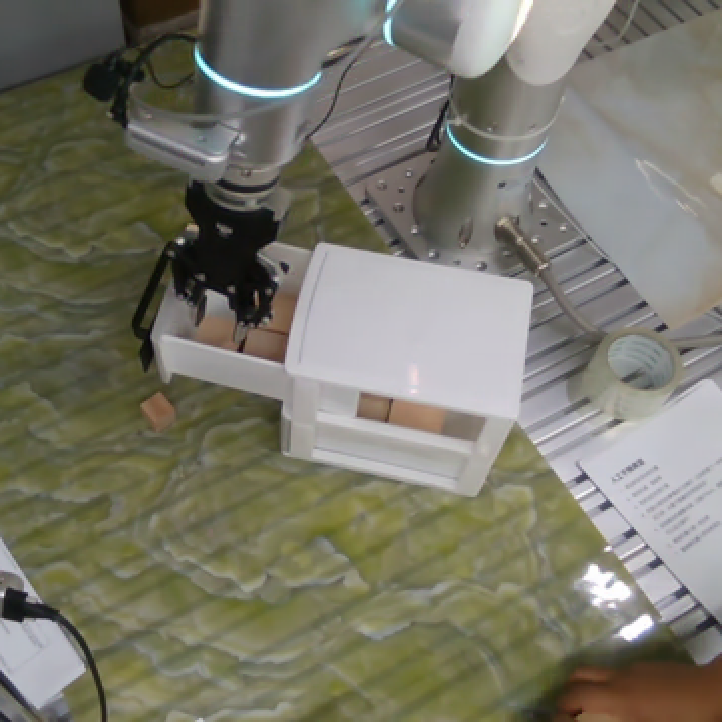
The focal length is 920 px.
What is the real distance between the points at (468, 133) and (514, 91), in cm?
9.2
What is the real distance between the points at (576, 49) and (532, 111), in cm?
8.4
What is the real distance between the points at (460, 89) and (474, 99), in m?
0.028
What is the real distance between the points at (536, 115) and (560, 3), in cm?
16.2
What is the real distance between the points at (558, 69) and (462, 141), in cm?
15.0
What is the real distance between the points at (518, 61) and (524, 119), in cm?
9.1
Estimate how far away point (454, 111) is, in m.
1.106
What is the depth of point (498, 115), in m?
1.051
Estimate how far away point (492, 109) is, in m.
1.048
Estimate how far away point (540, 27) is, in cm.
92.6
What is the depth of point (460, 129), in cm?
110.6
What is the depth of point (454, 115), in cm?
110.8
